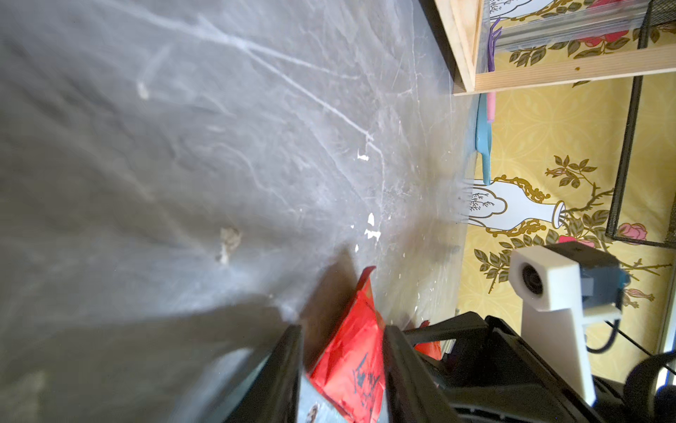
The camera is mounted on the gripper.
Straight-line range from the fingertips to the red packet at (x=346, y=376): 2.8 centimeters.
